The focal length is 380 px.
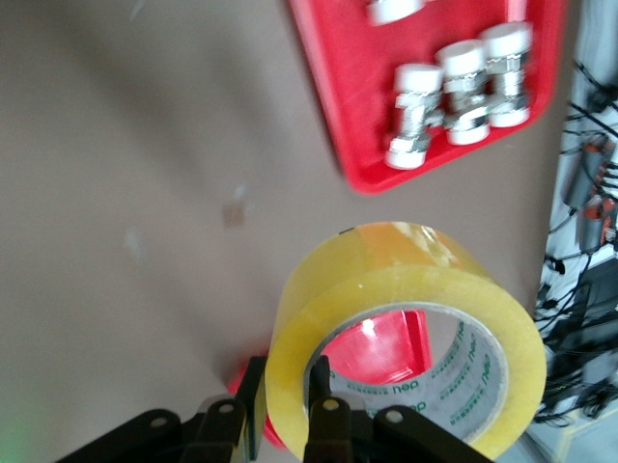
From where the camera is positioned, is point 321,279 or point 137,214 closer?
point 321,279

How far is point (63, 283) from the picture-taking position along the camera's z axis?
1.379ft

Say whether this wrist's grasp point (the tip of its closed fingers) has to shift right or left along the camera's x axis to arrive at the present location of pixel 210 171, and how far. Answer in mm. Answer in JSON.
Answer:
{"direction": "left", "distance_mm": 98}

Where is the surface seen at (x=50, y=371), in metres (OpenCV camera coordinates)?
(-0.343, 0.179, 0.486)

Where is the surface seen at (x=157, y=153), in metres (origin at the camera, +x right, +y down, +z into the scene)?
(-0.153, -0.082, 0.371)

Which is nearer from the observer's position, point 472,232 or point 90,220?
point 90,220

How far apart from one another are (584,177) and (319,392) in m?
0.612

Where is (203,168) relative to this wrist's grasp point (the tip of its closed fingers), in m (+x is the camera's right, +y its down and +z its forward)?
(-0.104, -0.133, 0.228)

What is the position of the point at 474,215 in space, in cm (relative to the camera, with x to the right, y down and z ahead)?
(24.3, -3.0, 55.7)

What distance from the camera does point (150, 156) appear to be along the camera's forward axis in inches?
14.59

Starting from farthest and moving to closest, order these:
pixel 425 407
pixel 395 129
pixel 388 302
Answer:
pixel 395 129 > pixel 425 407 > pixel 388 302

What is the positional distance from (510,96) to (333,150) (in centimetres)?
20.0

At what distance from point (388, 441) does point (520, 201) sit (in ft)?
1.846

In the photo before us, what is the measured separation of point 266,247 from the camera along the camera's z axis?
1.559ft

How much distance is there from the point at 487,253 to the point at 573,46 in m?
0.308

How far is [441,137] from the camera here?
44.1 cm

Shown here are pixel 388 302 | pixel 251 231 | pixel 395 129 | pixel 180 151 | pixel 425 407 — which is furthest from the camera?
pixel 251 231

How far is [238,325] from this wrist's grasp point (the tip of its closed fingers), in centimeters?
39.3

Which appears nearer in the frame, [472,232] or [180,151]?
[180,151]

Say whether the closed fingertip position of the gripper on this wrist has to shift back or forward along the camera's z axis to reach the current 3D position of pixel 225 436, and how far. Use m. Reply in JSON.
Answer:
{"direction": "back", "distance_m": 0.063}

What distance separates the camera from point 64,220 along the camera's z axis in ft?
1.251

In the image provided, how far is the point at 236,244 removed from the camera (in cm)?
45.9

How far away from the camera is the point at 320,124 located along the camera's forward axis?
1.324 ft

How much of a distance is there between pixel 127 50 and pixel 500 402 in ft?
1.194

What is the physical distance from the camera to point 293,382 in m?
0.144

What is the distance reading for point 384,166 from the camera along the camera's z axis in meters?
0.443

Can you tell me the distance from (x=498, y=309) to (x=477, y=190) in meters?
0.438
